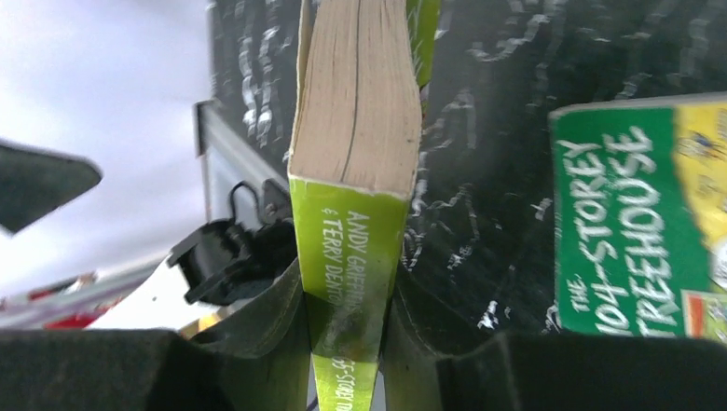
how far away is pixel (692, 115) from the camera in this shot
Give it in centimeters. Depth: 16.8 centimeters.
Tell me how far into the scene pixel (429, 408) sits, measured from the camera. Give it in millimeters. I'd say 58 millimeters.
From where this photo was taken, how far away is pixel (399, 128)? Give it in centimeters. Somewhere near 7.9 centimeters.
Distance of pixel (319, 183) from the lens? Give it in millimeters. Roughly 75 millimeters.
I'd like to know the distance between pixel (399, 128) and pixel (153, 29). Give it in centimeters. Approximately 59.9 centimeters.
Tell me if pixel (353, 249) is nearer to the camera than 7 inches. yes
